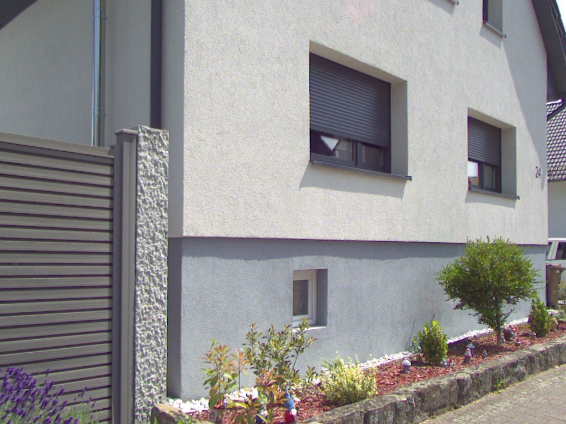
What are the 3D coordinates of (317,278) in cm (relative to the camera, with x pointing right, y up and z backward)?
(37, -71, -597)

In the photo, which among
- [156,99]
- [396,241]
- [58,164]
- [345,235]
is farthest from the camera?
[396,241]

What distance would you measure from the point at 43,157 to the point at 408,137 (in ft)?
17.2

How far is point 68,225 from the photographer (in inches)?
121

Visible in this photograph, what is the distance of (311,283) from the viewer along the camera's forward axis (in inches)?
234

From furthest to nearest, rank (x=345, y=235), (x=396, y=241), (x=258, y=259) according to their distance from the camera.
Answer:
1. (x=396, y=241)
2. (x=345, y=235)
3. (x=258, y=259)

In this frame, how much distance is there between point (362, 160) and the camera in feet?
22.7

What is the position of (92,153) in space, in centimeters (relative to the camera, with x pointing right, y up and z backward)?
(-116, 34, -320)

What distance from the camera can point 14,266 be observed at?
279cm

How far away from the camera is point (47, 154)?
2981 millimetres

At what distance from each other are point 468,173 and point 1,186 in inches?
280

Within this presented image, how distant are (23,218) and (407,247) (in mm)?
5251

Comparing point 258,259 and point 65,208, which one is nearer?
point 65,208

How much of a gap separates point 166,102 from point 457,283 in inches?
176

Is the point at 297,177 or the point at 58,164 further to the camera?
the point at 297,177

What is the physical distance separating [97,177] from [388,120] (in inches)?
194

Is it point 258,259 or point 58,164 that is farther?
point 258,259

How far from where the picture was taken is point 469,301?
7354mm

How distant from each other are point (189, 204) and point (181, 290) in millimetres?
694

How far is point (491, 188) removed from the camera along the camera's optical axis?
9.90 meters

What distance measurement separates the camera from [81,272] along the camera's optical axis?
10.1 feet

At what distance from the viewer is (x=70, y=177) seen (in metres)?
3.06

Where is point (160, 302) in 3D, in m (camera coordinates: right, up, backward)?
(-1.05, -0.75, -4.51)
